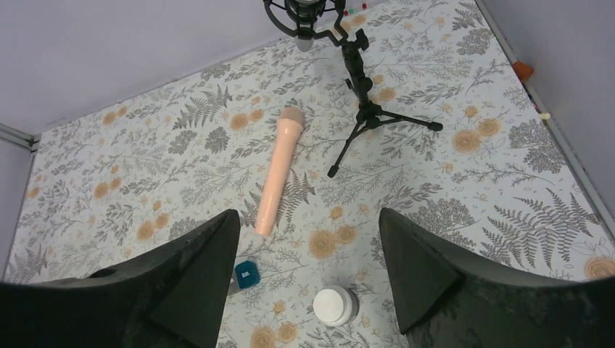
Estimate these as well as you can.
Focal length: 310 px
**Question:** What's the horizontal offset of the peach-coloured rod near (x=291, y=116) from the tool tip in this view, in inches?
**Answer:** left 1.4 inches

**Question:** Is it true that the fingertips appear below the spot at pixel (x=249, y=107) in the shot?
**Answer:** yes

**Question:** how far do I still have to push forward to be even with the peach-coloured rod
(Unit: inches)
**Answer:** 14.4 inches

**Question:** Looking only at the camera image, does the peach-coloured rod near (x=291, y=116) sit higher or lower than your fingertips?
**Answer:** higher

